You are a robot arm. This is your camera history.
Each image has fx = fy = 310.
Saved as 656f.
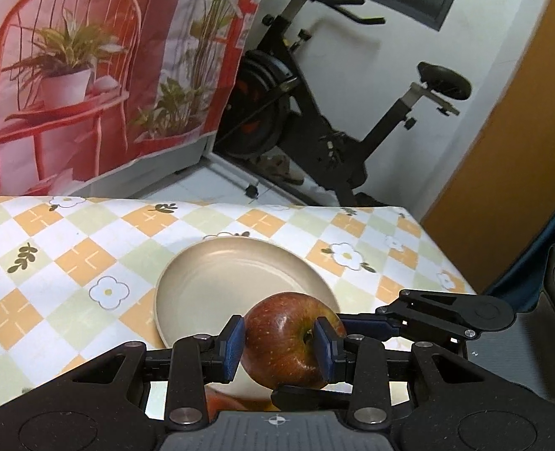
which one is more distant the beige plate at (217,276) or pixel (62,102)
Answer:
pixel (62,102)
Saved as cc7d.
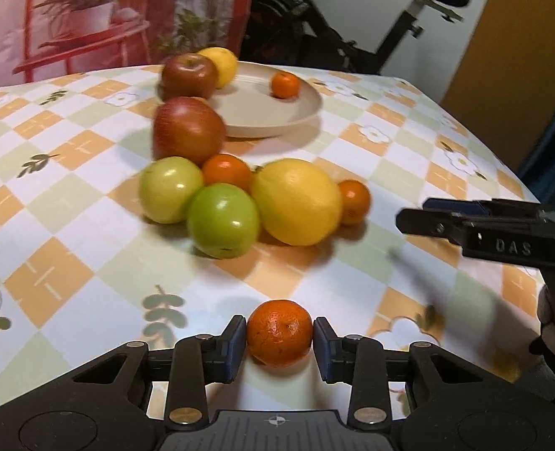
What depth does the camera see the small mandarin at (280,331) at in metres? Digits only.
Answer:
0.137
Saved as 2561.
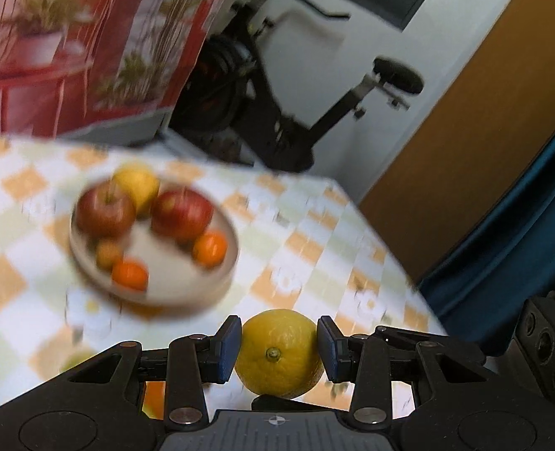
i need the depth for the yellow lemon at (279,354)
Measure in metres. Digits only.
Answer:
0.138
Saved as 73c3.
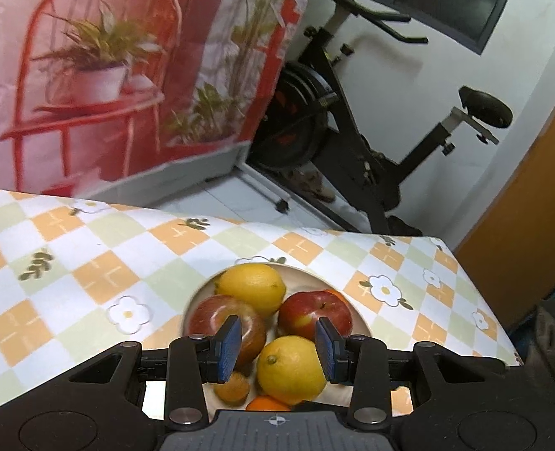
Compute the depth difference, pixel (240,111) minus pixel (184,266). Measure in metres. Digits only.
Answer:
0.764
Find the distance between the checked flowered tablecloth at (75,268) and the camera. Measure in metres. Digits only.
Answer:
0.275
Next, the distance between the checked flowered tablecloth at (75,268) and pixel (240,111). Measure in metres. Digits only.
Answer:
0.944
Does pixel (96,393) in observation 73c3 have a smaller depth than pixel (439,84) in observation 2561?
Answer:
Yes
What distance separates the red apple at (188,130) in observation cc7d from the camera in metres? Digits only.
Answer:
0.212
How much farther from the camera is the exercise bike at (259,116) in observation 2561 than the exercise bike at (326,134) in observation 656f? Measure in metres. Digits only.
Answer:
0.267
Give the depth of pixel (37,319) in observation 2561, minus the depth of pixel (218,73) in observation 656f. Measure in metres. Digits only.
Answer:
-0.853
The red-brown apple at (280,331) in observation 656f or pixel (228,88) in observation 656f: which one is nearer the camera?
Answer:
red-brown apple at (280,331) in observation 656f
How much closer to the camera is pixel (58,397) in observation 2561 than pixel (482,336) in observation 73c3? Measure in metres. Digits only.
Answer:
0.345
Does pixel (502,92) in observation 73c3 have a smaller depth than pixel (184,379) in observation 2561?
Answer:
No
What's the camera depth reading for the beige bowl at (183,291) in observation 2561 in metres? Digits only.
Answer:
0.305
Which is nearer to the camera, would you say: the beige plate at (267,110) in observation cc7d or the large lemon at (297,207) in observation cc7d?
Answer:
large lemon
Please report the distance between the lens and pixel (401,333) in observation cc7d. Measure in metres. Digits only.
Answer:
0.192
